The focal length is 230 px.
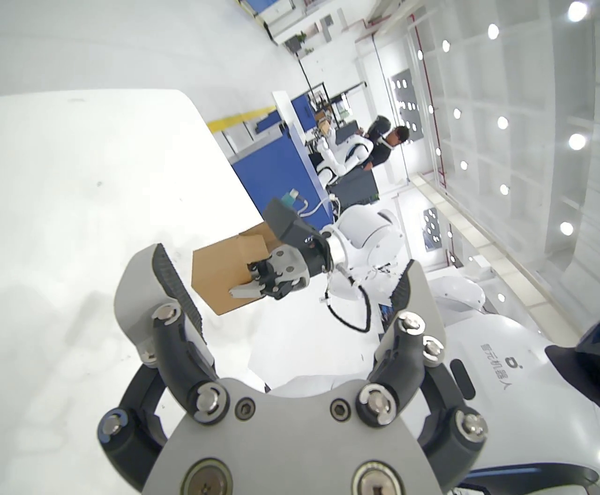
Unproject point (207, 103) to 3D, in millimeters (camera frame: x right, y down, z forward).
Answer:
(-806, -1427, 2076)

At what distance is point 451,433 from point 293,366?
91.74 inches

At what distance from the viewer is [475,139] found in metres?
4.400

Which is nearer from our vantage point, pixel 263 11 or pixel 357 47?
pixel 263 11

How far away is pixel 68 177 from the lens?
0.963 feet

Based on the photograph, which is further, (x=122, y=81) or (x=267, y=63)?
(x=267, y=63)

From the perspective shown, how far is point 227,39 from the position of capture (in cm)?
308.5

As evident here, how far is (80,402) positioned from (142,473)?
11.46 inches

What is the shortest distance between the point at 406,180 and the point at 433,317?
7.805m

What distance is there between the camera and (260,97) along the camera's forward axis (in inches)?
142.92

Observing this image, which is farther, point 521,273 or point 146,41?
point 521,273

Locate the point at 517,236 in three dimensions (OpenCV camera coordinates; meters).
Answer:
(4.576, -0.360, 4.271)

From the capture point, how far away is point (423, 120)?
5.820 meters

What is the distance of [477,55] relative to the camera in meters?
3.468

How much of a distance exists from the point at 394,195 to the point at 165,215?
23.839 ft

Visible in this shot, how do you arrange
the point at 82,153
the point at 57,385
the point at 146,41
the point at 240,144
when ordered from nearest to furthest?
1. the point at 57,385
2. the point at 82,153
3. the point at 146,41
4. the point at 240,144

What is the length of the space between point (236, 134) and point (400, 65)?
5993mm

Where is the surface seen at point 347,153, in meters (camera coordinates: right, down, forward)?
(0.597, -1.082, 2.402)

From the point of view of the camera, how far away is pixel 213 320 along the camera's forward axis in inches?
18.21

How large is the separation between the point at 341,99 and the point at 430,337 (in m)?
5.340

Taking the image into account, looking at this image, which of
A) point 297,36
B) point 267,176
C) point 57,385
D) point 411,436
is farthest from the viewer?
point 297,36

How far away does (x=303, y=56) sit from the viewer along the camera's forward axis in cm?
583.4

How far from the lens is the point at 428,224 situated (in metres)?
6.408
